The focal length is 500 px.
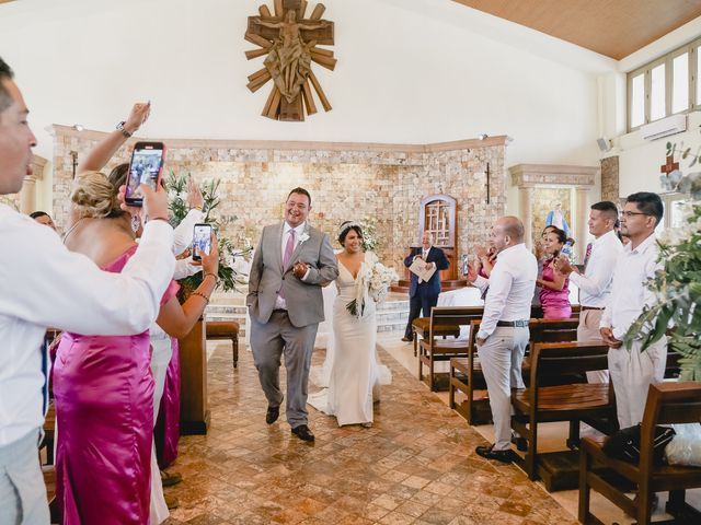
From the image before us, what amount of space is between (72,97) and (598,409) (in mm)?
12746

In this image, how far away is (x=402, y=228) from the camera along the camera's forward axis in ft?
44.0

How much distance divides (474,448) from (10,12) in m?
13.0

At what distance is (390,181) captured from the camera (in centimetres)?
1362

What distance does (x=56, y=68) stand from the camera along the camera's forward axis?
462 inches

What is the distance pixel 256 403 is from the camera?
16.4 feet

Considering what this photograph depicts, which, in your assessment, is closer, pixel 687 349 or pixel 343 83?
pixel 687 349

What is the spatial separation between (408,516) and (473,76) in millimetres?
12415

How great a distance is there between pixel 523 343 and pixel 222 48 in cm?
1143

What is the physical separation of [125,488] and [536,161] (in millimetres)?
13393

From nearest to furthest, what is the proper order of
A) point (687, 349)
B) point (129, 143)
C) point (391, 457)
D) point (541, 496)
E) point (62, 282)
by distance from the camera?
point (62, 282) < point (687, 349) < point (541, 496) < point (391, 457) < point (129, 143)

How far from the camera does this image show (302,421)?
4.06 m

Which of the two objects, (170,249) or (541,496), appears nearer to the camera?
(170,249)

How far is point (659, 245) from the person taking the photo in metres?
1.78

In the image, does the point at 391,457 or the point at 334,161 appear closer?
the point at 391,457

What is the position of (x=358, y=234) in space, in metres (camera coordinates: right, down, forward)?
(0.08, -0.26, 4.69)

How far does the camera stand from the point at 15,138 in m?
1.02

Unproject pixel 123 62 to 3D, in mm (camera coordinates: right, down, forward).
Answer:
(-5456, -4799, 12070)

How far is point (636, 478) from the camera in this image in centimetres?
237

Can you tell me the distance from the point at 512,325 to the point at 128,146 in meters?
11.3

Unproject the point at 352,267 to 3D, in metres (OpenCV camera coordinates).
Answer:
(0.02, 0.05, 4.67)

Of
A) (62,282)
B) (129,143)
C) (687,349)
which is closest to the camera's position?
(62,282)

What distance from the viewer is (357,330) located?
449cm
